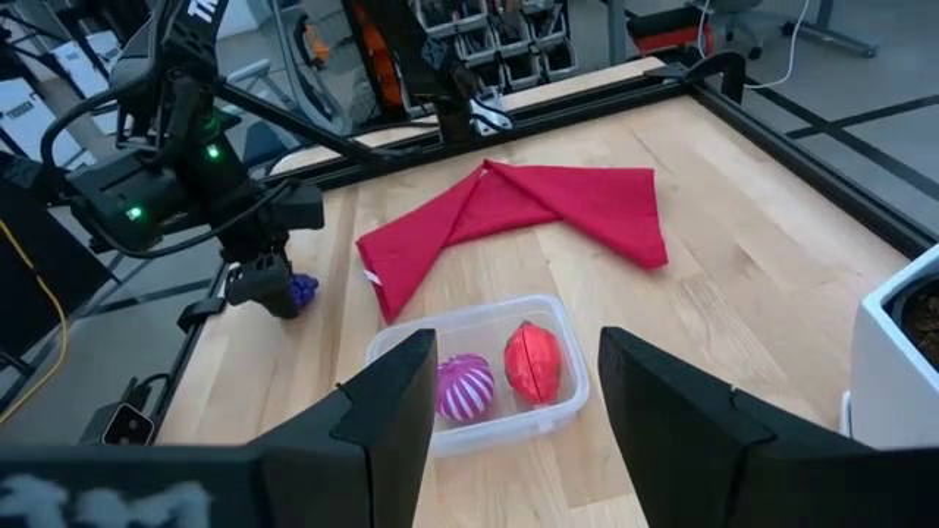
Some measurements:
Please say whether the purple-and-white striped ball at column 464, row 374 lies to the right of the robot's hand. no
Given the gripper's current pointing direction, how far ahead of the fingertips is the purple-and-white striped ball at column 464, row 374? Still 22.4 cm.
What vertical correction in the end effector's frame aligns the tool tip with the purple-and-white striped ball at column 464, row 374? It's 15.8 cm down in the gripper's frame.
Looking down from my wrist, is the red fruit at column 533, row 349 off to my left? no
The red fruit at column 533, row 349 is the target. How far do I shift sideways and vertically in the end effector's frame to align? The gripper should go 3.8 cm right and 14.1 cm down.
